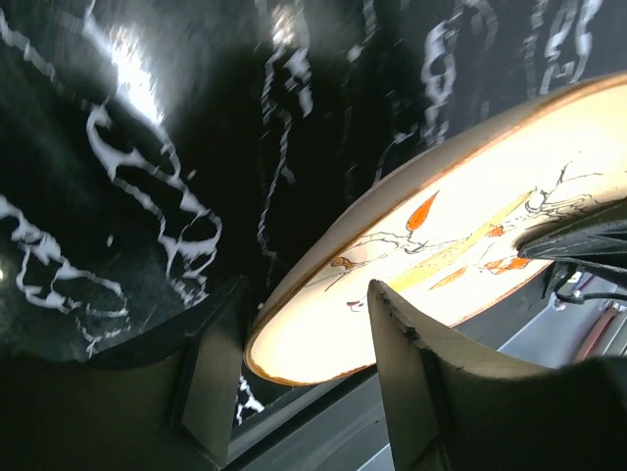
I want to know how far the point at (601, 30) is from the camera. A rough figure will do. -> 0.30m.
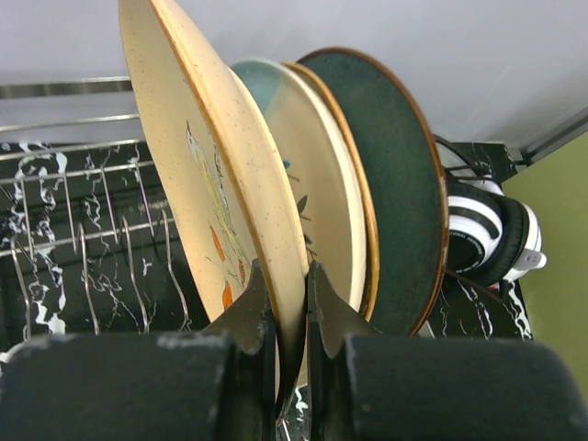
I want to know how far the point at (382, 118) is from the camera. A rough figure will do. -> 0.19m.
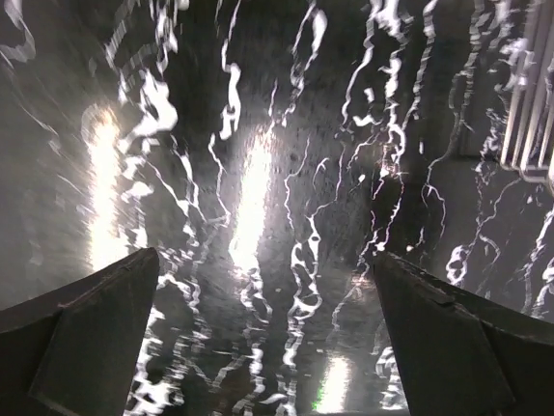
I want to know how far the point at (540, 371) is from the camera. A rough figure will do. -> 0.06m.
